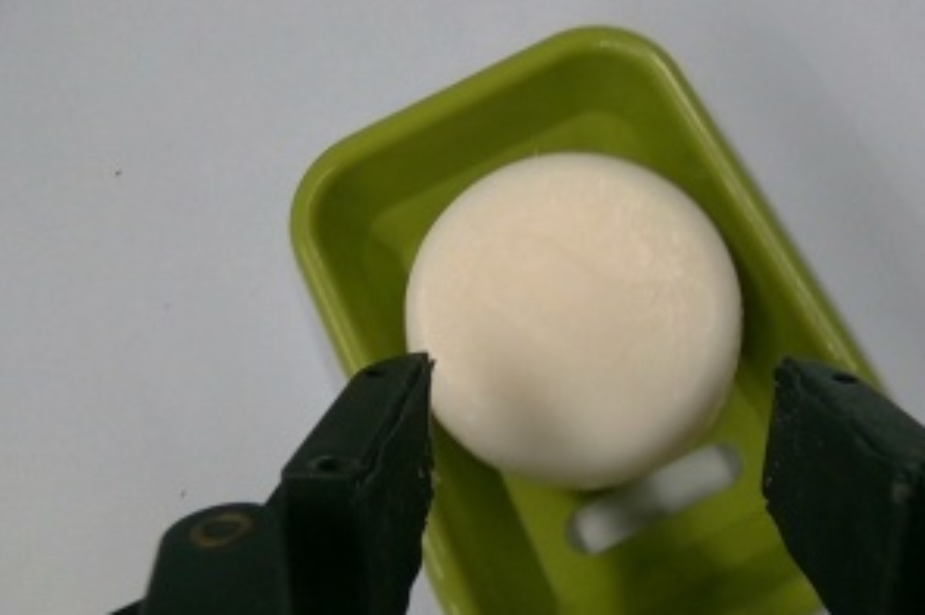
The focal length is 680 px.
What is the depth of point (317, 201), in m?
0.147
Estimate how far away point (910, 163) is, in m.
0.173
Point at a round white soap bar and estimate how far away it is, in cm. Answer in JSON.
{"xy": [576, 313], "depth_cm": 12.1}
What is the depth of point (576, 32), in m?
0.150
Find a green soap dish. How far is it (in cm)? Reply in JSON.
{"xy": [389, 213], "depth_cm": 16.3}
